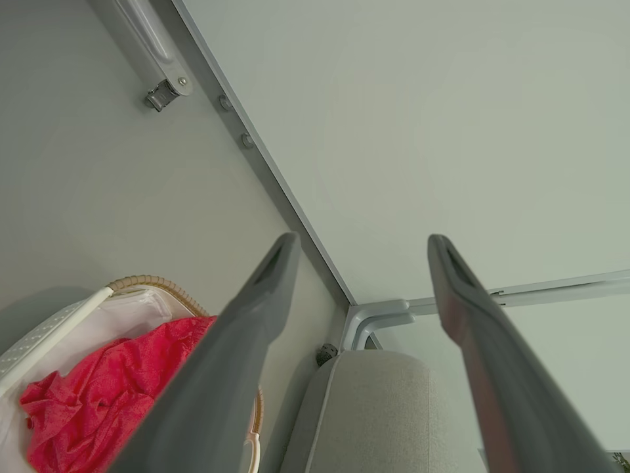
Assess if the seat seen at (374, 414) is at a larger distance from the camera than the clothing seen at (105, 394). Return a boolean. true
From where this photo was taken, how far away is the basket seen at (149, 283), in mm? Around 375 millimeters.
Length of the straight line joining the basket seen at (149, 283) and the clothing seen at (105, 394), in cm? Somewhere around 12.3 centimeters.
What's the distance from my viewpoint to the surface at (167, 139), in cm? Estimated at 60.8 centimeters.
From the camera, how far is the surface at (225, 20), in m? The depth is 0.583 meters.
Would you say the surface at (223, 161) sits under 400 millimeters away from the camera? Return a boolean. false
